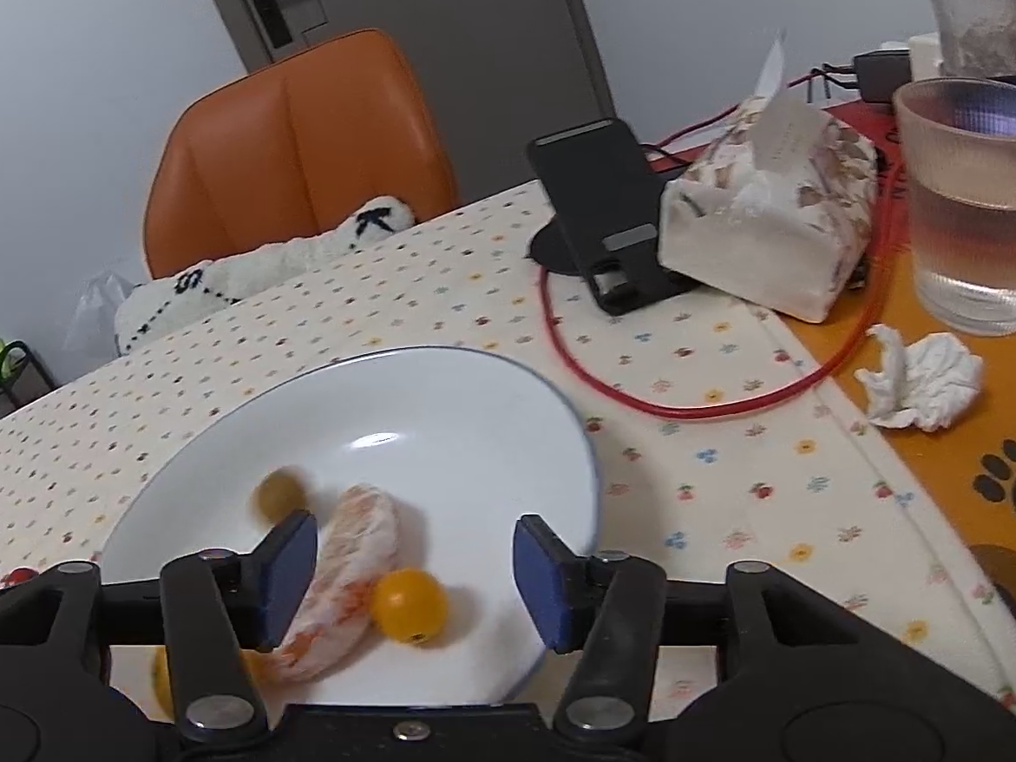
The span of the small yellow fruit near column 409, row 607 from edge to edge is 2.5 centimeters.
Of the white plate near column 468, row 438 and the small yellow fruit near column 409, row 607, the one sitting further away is the white plate.
